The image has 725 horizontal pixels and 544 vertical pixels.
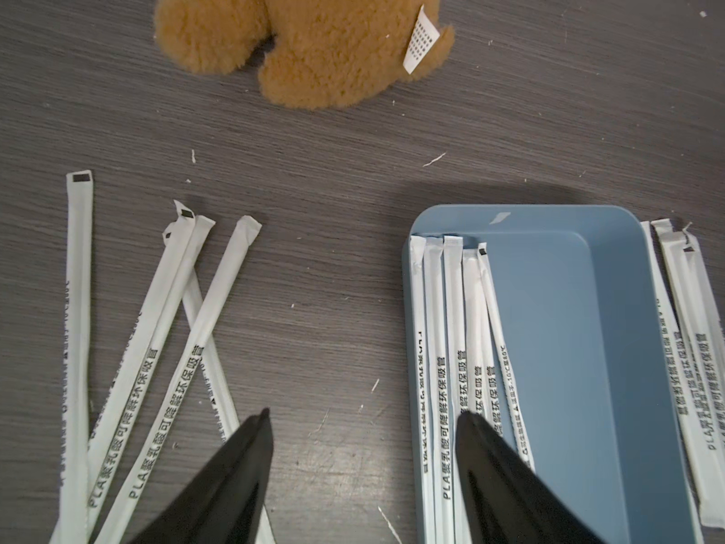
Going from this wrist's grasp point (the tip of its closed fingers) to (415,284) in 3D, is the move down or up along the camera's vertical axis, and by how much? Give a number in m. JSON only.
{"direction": "up", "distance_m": 0.039}

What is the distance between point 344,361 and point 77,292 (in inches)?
7.02

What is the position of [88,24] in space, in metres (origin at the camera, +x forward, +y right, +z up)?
(0.215, -0.203, 0.171)

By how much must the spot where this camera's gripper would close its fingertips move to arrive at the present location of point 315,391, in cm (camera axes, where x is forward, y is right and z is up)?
(11.9, -3.1, -3.1)

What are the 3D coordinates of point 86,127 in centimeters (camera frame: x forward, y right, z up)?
(20.7, -19.5, 9.6)

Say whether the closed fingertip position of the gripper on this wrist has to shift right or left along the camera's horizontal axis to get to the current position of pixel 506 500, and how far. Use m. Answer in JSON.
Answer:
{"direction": "right", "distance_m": 0.031}

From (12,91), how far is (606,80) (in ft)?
1.62

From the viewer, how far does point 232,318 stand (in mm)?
211

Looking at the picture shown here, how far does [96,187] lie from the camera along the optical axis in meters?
0.20

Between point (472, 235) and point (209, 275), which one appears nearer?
point (209, 275)

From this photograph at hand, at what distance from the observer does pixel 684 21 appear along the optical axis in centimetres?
32.5

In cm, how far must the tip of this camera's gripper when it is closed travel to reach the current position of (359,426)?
13.4

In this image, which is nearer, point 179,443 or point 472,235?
point 179,443

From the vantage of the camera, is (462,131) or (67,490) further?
(462,131)

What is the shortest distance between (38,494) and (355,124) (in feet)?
1.02

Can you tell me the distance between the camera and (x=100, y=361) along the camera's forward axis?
0.19 m

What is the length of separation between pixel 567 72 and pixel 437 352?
279mm

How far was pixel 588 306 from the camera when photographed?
0.844 feet

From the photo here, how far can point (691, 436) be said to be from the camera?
0.26 meters

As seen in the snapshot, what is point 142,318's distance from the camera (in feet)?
0.63

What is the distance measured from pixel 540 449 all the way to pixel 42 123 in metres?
0.42

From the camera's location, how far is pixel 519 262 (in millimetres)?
251

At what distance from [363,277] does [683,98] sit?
0.38 meters

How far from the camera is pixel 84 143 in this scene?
0.21 metres

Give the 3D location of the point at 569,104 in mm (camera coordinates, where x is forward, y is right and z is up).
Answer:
(285, 194, 147)
